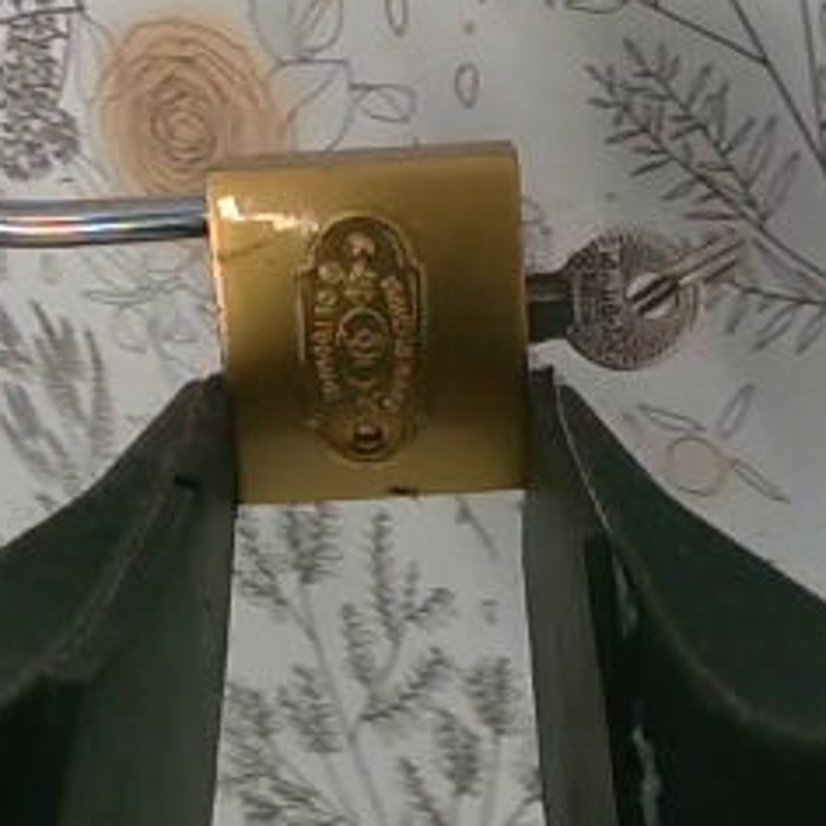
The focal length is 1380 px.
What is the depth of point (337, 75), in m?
0.213
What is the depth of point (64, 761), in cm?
6.9
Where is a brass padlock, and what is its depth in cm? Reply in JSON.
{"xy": [365, 264], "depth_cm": 13.6}
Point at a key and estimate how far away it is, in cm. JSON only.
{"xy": [621, 299], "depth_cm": 14.5}
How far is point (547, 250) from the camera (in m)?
0.203
